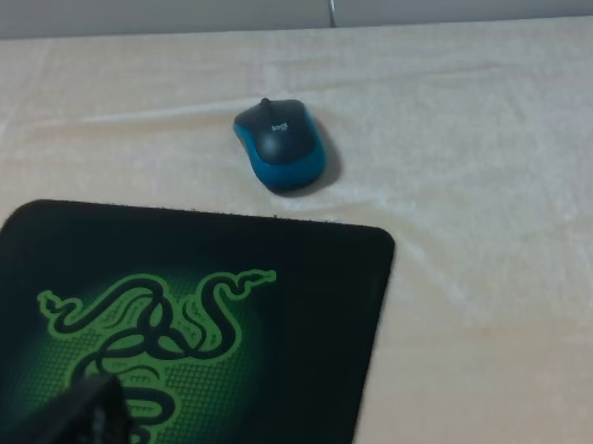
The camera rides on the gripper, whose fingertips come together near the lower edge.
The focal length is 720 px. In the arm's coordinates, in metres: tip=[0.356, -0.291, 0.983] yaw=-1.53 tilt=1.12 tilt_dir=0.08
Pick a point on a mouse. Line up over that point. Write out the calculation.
Mouse: pixel (277, 132)
Where the gripper would land: below the picture
Error right in the picture ≈ -0.092 m
Error up in the picture ≈ 0.339 m
Picture right, in the arm's axes = (cos(yaw), sin(yaw)) = (cos(-1.53), sin(-1.53)) = (0.041, -0.999)
Picture up, in the arm's axes = (-sin(yaw), cos(yaw)) = (0.999, 0.041)
Move = error right * picture right + error up * picture up = -0.092 * (0.041, -0.999) + 0.339 * (0.999, 0.041) = (0.335, 0.106) m
Target = tip + move = (0.356, -0.291) + (0.335, 0.106) = (0.691, -0.185) m
Distance to move = sqrt(0.335^2 + 0.106^2) = 0.351 m
Lined up before moving (within 0.02 m)? 0.351 >= 0.02, so no
